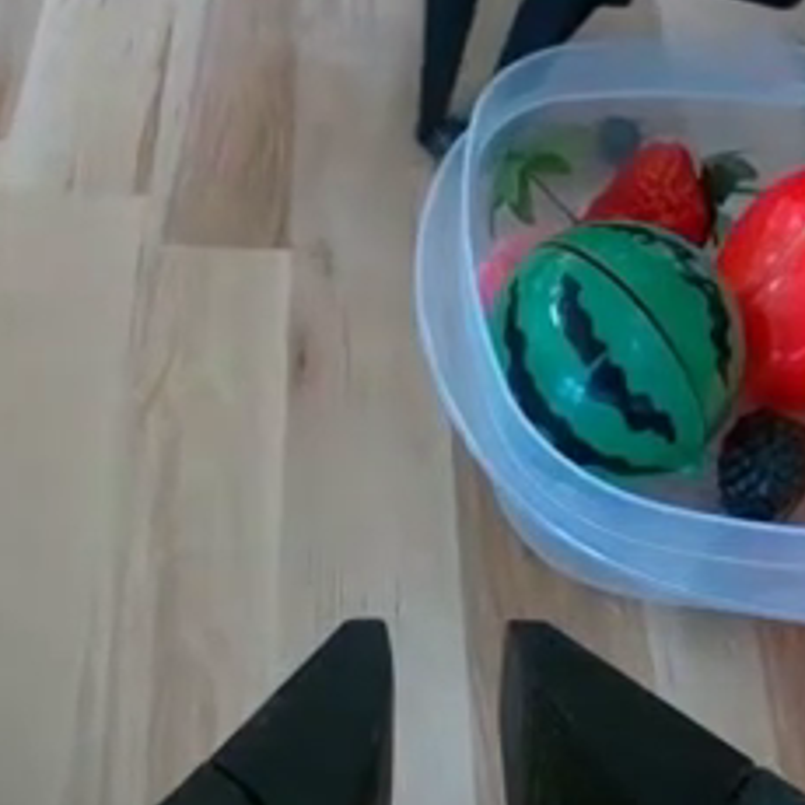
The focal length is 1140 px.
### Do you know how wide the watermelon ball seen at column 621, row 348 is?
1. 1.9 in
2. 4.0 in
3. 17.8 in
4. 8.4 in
1

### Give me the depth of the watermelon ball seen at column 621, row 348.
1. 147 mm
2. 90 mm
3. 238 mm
3

